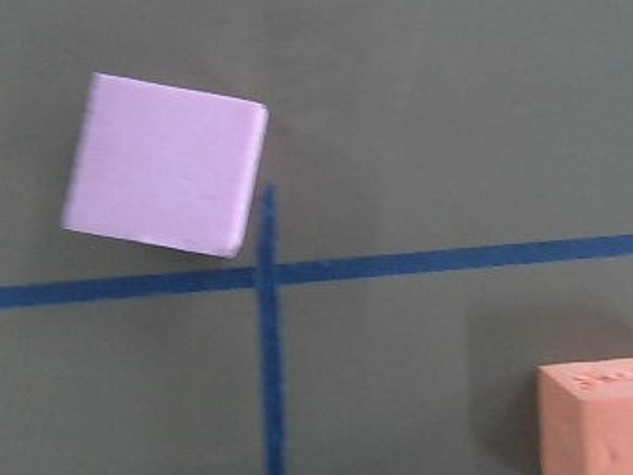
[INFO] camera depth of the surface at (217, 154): 32 centimetres
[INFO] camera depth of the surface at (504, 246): 39 centimetres
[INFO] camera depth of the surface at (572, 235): 39 centimetres
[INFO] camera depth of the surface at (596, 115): 39 centimetres
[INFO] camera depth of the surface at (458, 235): 39 centimetres
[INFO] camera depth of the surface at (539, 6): 38 centimetres
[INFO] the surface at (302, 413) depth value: 40 centimetres
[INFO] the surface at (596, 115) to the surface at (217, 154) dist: 18 centimetres
